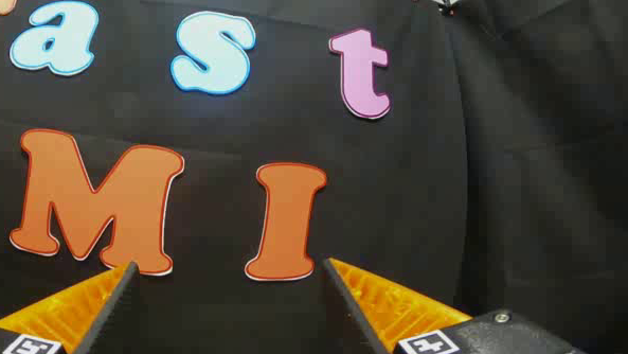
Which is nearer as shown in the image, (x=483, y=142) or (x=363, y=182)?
(x=363, y=182)

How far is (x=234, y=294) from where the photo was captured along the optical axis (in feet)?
2.295

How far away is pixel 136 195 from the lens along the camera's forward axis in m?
0.647

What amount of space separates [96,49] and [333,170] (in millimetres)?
659

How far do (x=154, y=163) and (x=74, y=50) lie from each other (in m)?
0.387

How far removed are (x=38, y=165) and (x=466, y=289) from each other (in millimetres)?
1162

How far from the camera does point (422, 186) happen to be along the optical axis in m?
0.913

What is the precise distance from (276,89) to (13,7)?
794 millimetres

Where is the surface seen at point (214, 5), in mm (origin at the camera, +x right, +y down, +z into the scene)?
(-245, -510, 775)

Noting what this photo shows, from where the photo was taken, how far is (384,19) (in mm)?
978

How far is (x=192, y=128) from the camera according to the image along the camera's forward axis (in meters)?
0.711

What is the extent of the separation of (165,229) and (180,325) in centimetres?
25.1

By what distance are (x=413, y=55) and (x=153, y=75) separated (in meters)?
0.762

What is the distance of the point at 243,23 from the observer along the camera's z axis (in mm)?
793

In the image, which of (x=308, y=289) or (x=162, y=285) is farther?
(x=308, y=289)

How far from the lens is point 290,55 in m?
0.826

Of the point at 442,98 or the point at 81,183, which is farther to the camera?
the point at 442,98

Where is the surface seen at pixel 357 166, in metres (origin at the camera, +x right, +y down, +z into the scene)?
(0.107, -0.026, 0.846)

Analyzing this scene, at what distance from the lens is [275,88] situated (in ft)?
2.614

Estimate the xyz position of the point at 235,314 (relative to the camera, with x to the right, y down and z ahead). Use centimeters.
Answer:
(-15.1, 34.9, 69.4)

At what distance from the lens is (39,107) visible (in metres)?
0.584
